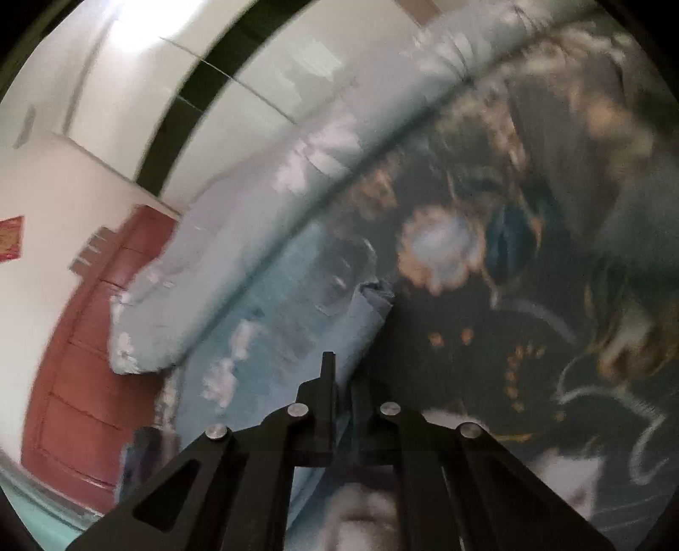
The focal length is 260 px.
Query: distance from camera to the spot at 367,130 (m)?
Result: It's roughly 0.30 m from the lens.
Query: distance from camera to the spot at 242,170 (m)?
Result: It's roughly 1.29 m from the lens.
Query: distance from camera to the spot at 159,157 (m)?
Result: It's roughly 1.33 m from the lens.
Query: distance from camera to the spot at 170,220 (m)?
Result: It's roughly 1.44 m from the lens.
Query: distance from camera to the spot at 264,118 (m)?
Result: It's roughly 1.27 m from the lens.
